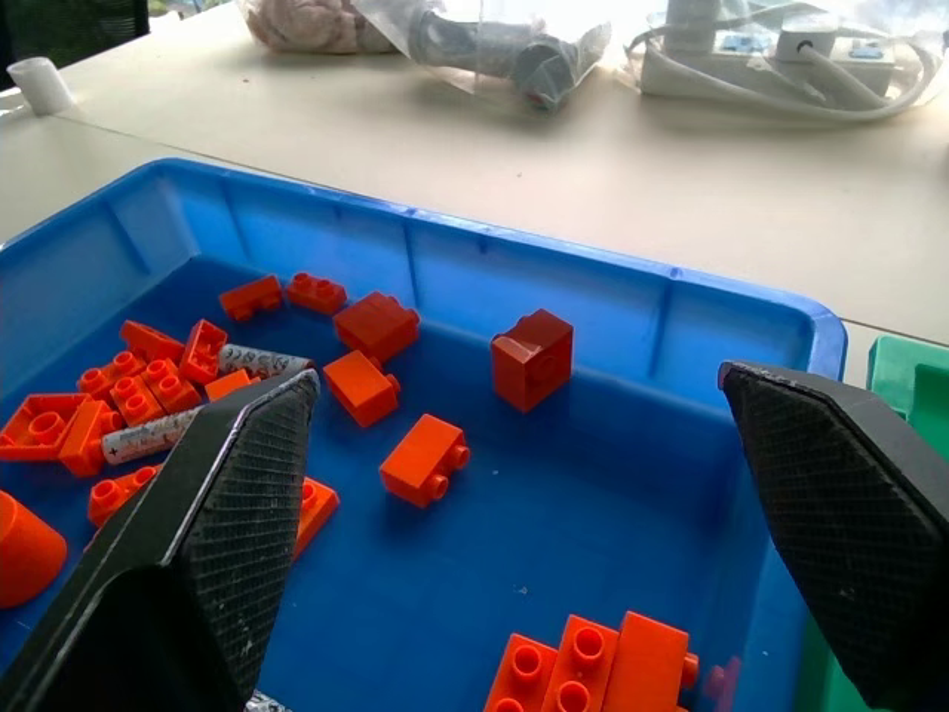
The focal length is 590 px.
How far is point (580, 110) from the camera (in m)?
0.446
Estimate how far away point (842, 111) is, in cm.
39.5
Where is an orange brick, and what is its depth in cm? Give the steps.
Pixel: (525, 668)
Endpoints: (499, 671), (546, 688)
Size in the image = √((546 - 499)² + (688 - 671)²) = 50 px
True size ≈ 1.4 cm
Depth = focal length · true size / size in the image = 590 · 1.4 / 50 = 16.5 cm
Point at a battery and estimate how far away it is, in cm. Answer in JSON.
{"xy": [156, 436], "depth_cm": 24.5}
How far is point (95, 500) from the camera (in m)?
0.219
